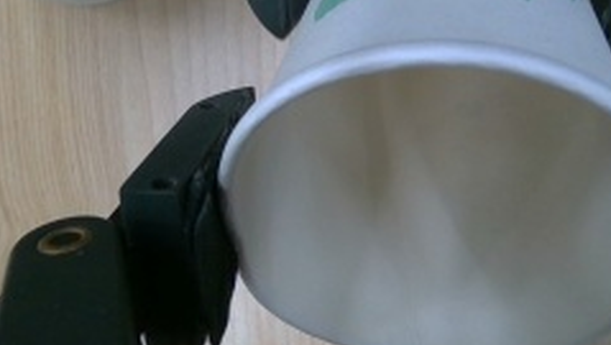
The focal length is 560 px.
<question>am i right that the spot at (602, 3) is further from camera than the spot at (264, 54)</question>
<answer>No</answer>
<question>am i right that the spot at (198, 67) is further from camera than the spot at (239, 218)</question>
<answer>Yes</answer>
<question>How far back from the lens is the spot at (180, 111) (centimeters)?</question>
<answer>~22.0 centimetres</answer>
